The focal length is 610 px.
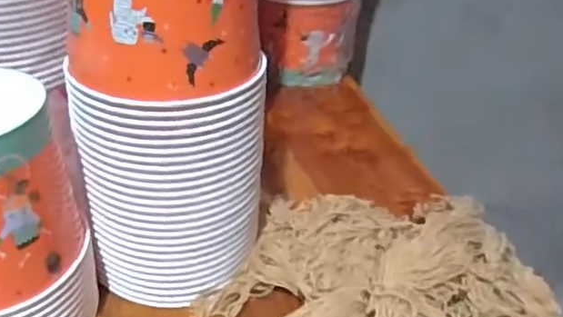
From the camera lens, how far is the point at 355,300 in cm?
49.1

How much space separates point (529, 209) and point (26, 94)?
1166 millimetres

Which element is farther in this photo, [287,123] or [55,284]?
[287,123]

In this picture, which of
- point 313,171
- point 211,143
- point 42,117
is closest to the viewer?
point 42,117

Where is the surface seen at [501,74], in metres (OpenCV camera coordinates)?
(0.407, -0.161, 1.253)

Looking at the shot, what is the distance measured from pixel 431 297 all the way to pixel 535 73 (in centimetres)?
86.8

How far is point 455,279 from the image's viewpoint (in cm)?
52.9

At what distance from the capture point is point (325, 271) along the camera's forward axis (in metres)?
0.521

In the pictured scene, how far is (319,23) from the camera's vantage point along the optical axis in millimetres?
894

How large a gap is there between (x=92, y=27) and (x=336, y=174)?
1.255ft

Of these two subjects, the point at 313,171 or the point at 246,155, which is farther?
the point at 313,171

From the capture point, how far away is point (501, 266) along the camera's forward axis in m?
0.561

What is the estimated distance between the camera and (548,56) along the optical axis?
1239mm

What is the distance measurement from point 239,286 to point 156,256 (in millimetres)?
80

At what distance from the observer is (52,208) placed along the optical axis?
1.429ft

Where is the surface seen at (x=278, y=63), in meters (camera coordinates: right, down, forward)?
(-0.009, -0.140, 0.900)

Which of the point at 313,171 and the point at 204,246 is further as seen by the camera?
the point at 313,171

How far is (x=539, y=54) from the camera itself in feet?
4.062

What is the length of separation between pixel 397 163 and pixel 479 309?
253mm

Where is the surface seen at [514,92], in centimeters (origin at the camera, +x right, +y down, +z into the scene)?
(43.5, -13.0, 127.0)

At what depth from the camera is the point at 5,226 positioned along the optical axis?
39.9 cm

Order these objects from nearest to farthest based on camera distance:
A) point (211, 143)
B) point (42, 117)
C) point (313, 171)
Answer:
1. point (42, 117)
2. point (211, 143)
3. point (313, 171)

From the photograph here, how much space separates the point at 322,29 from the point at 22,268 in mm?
601
